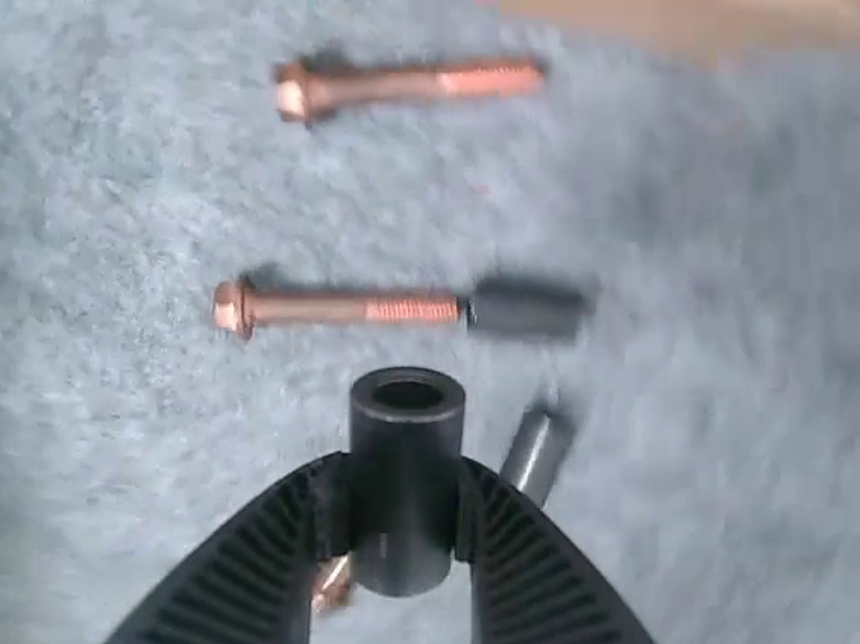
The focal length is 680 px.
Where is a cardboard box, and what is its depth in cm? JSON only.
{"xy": [704, 31], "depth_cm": 19.7}
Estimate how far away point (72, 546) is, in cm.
24.6
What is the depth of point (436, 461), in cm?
11.5
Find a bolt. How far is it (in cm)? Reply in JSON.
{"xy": [310, 94], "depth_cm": 18.8}
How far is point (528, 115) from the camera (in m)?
0.205
